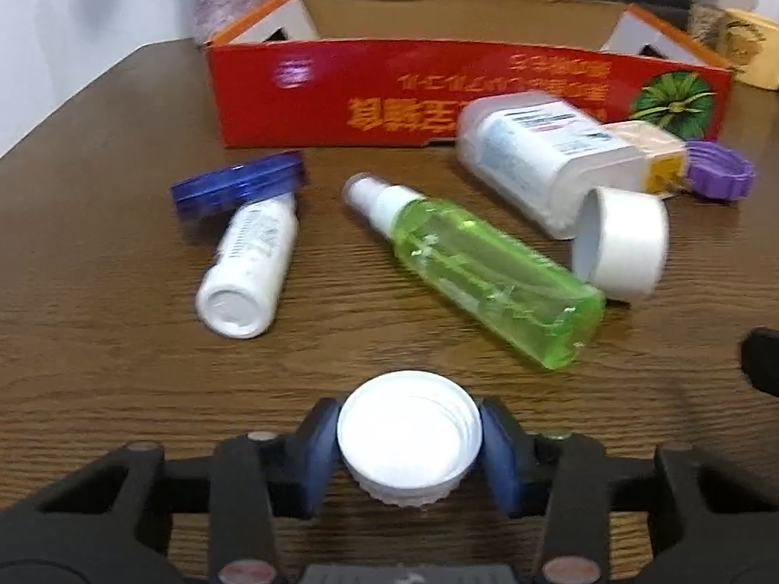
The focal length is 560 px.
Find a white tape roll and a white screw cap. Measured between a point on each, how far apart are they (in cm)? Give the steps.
White tape roll: pixel (624, 244), depth ≈ 19.2 cm
White screw cap: pixel (409, 441), depth ≈ 13.9 cm
Gap in the image plane ≈ 9.5 cm
Depth gap = 19.2 - 13.9 = 5.3 cm
Distance = √(gap in the image plane² + depth gap²) = √(9.5² + 5.3²) = 10.9 cm
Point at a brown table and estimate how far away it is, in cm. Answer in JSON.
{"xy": [44, 315], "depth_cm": 21.0}
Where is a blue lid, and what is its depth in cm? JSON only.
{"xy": [237, 185], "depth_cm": 22.5}
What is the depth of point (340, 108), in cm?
31.9
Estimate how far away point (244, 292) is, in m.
0.19
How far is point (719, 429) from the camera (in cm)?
16.7
